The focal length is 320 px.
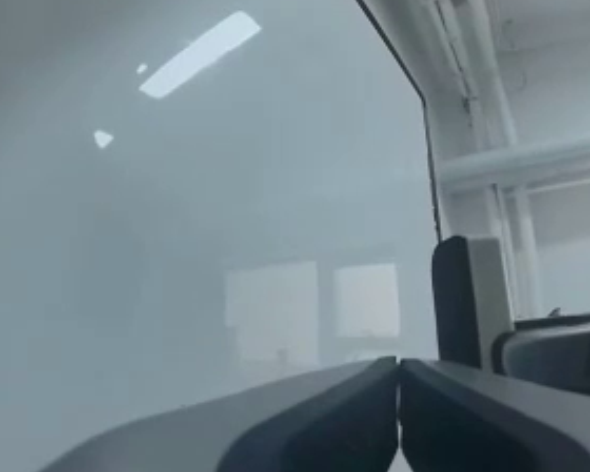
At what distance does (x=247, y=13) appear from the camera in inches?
10.24

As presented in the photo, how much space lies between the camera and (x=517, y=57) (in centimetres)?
186.9

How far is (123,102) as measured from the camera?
0.598 feet

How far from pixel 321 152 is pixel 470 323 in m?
0.252

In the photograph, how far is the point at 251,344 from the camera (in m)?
0.249

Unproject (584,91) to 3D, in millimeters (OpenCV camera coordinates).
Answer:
(2040, -1055, 1517)

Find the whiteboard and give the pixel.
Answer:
(43, 129)

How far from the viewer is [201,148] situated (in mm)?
227

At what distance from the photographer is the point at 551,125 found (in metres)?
1.658

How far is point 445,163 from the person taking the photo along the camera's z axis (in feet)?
6.081

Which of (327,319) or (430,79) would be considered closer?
(327,319)

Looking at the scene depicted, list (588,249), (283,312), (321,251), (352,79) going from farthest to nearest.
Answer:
(588,249), (352,79), (321,251), (283,312)

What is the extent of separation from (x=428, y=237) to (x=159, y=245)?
0.518 metres

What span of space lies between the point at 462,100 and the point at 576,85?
91.6 centimetres

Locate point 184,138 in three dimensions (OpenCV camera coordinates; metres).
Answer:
(-0.077, -0.064, 0.217)

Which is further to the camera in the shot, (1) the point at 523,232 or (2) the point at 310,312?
(1) the point at 523,232

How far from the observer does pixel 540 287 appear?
1593 millimetres

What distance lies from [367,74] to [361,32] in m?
0.077
